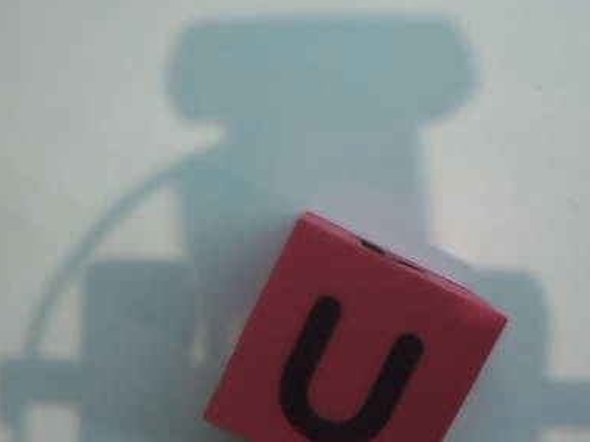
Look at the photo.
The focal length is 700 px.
Which of the block located at (354, 360) and pixel (106, 13) is at the greater distance from the camera? pixel (106, 13)
Find the distance between pixel (555, 231) and the camera. Answer in m. Just the number. 0.204
For this image, determine the depth of pixel (300, 329). Answer in m. Just the number. 0.157
What is the distance between the camera and pixel (140, 214) (m)? Just the number. 0.213
Pixel (140, 214) is how far from the block located at (354, 360) (m)? Just the number. 0.089
